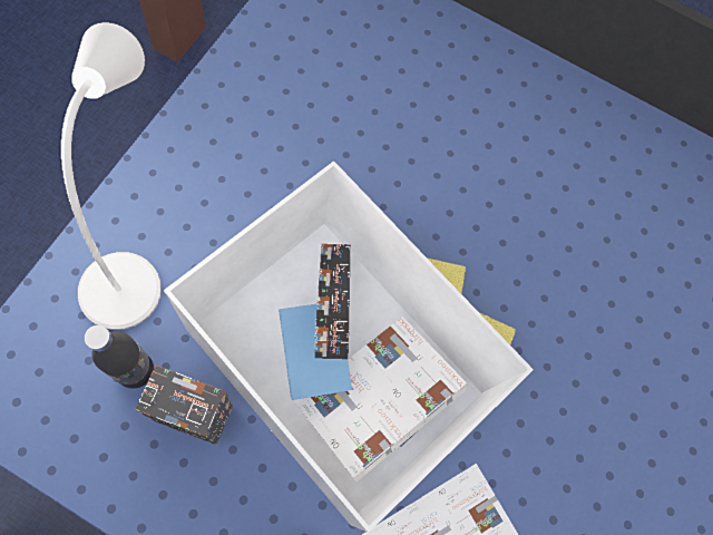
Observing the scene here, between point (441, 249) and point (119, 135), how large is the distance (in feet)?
4.114

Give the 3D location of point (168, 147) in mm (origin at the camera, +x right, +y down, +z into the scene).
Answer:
(-334, -213, 1181)

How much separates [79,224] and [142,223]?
276 millimetres

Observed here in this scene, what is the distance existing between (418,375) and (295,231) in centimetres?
29.9

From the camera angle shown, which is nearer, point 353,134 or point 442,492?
point 442,492

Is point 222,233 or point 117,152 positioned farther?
point 117,152

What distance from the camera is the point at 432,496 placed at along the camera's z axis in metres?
1.037

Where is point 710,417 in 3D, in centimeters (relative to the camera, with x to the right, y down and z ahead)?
(59.1, 25.0, 112.7)

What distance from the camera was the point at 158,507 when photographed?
3.247 ft

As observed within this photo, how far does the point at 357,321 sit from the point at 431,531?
345 mm

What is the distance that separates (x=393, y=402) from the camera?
100.6 cm

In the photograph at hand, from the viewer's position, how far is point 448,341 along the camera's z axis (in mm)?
1060

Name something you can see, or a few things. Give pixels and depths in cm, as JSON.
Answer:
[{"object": "box", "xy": [302, 357], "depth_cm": 99.0}, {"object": "bottle", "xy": [119, 357], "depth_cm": 89.1}]

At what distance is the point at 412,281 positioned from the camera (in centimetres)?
101.1

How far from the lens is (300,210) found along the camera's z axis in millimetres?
1006

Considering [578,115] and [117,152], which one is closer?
[578,115]

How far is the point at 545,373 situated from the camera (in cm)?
112.1

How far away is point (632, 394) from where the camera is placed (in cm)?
112.6
